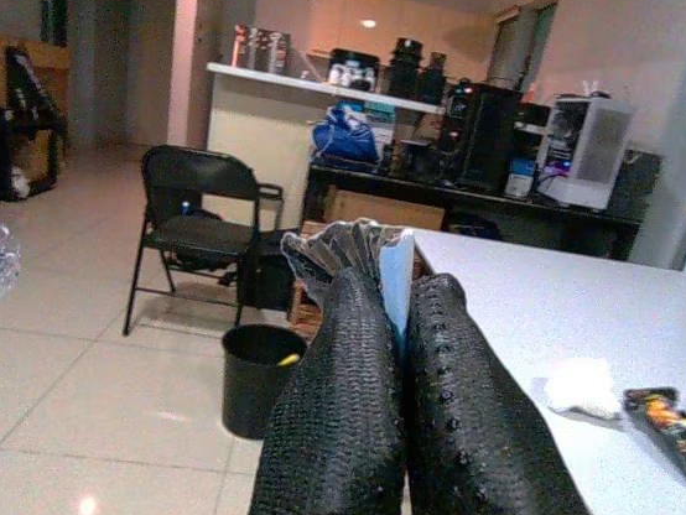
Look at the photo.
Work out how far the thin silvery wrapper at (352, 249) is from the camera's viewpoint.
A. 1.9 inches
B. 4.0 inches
B.
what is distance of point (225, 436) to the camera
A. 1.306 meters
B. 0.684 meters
A.
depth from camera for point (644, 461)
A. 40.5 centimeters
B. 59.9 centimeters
A.
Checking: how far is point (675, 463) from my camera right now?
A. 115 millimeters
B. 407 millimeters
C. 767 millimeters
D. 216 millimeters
B.
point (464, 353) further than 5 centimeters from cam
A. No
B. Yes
B.
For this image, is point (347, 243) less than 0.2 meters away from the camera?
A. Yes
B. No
A.
